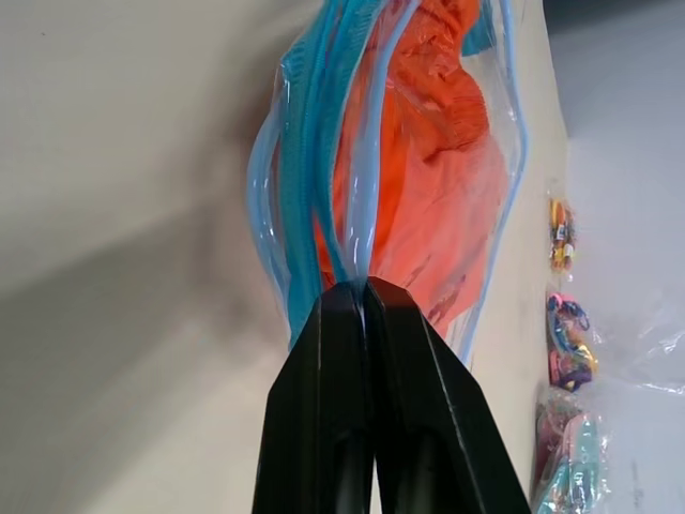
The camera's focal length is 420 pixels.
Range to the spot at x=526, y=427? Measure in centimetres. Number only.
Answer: 46.5
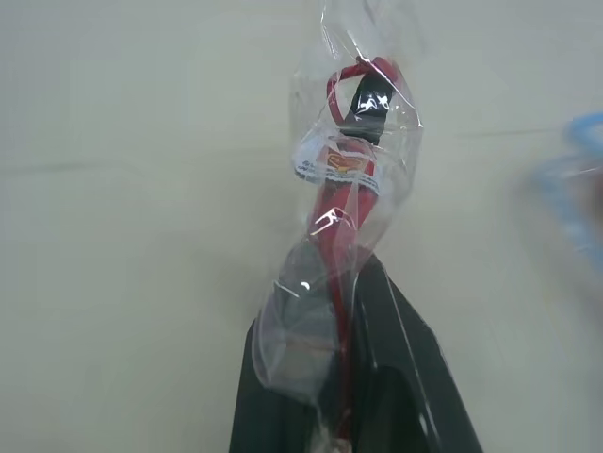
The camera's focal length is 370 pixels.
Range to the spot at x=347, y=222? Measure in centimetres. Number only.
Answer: 8.1
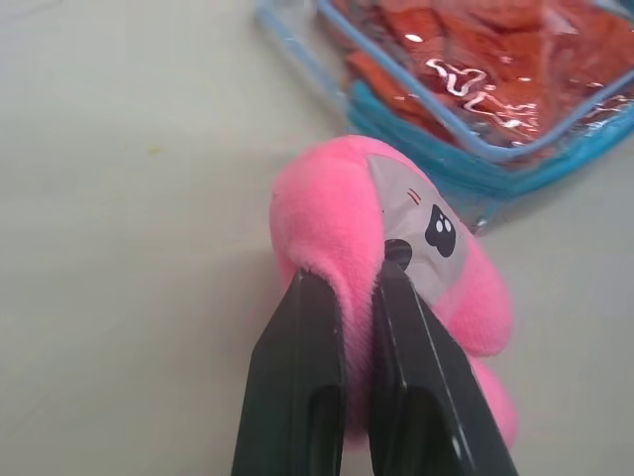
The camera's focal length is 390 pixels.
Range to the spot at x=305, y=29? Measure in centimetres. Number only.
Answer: 21.7
